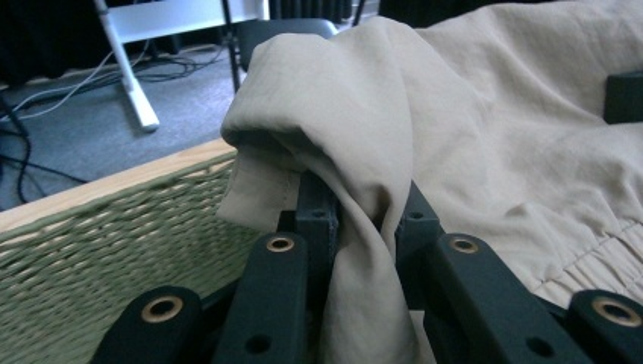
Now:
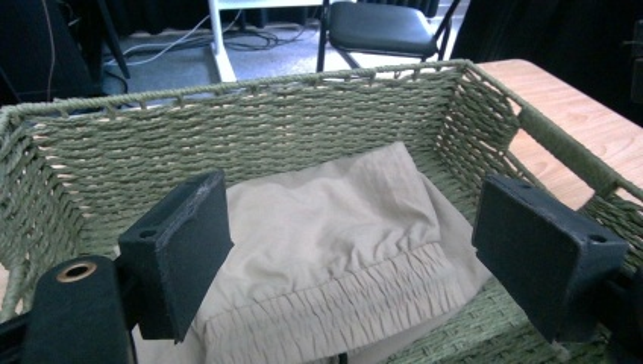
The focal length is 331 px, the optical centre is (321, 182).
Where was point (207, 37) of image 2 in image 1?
[116, 72]
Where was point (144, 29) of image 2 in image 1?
[42, 74]
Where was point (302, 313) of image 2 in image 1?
out of view
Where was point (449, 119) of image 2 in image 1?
hidden
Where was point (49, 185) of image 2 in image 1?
out of view
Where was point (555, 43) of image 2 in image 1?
hidden
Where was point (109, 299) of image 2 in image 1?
on the gripper
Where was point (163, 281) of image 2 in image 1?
on the gripper
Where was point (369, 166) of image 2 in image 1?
hidden
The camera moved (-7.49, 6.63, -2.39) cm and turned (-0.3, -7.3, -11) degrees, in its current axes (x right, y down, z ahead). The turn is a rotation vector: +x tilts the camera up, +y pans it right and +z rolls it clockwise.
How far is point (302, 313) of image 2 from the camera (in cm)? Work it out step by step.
Match in image 1: out of view, so can't triangulate
Estimated depth ≈ 21.3 cm
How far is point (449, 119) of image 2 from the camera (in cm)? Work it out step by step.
Match in image 1: hidden, so can't triangulate
Estimated depth ≈ 36.1 cm
